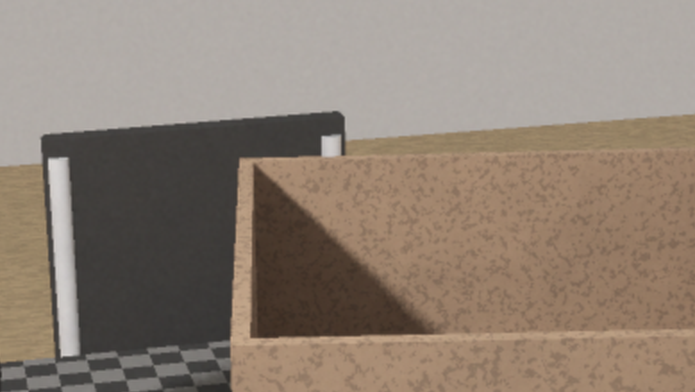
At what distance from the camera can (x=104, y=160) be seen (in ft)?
7.163

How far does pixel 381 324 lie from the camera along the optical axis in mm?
965

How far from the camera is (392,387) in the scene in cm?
66.2

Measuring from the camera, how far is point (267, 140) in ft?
7.352

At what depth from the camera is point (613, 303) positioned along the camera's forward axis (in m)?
0.969

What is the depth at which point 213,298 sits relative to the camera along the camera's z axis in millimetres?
2279
